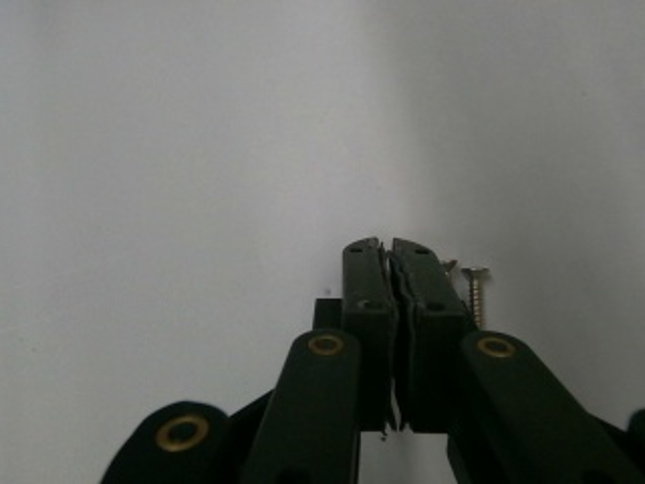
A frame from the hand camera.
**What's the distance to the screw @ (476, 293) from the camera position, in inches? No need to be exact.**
Around 4 inches

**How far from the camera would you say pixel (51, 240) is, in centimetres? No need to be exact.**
Around 12 centimetres

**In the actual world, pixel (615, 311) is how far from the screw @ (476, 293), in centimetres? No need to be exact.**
Around 3 centimetres

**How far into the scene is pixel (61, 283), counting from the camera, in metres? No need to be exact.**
Around 0.12 metres

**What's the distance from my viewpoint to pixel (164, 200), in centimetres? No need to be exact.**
Around 12 centimetres

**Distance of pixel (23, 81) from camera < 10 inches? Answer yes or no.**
Yes

